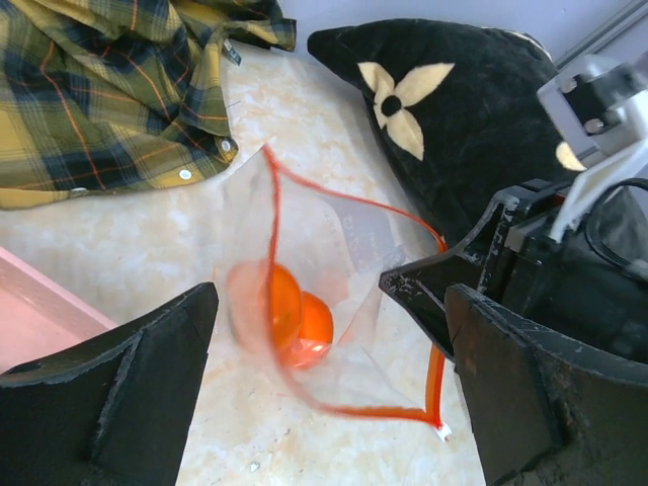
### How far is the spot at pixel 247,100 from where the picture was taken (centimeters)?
~52.4 cm

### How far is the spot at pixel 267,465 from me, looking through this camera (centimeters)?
~36.7 cm

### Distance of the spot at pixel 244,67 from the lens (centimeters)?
~54.5 cm

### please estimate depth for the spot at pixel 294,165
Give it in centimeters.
~52.1 cm

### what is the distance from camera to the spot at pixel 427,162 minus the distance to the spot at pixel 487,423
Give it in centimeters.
~41.5 cm

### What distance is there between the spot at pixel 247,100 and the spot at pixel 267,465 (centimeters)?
~43.0 cm

